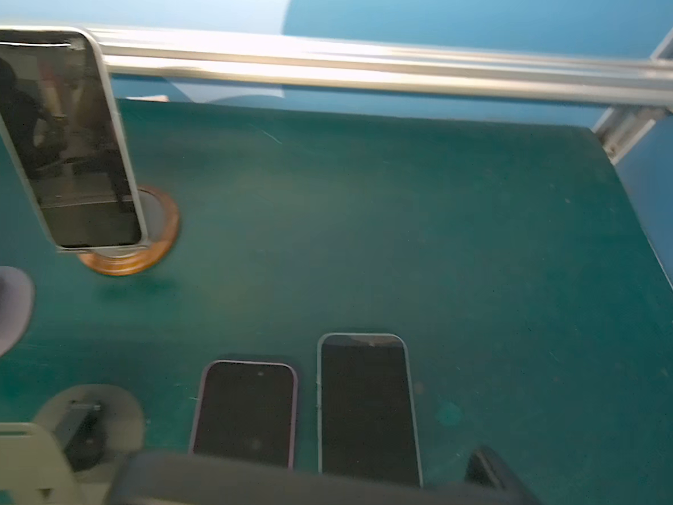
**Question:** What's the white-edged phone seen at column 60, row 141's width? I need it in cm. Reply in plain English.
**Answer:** The width across the white-edged phone seen at column 60, row 141 works out to 7.4 cm.

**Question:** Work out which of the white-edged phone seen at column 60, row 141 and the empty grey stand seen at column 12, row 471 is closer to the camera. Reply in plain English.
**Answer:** Measured from the camera, the closer of the white-edged phone seen at column 60, row 141 and the empty grey stand seen at column 12, row 471 is the empty grey stand.

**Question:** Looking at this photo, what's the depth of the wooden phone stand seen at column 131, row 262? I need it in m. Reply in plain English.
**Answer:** Seen from the camera, the wooden phone stand seen at column 131, row 262 lies at a depth of 0.336 m.

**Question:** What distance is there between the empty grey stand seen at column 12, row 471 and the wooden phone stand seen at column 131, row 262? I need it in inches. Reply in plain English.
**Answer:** The vector from the empty grey stand seen at column 12, row 471 to the wooden phone stand seen at column 131, row 262 has a length of 6.8 in.

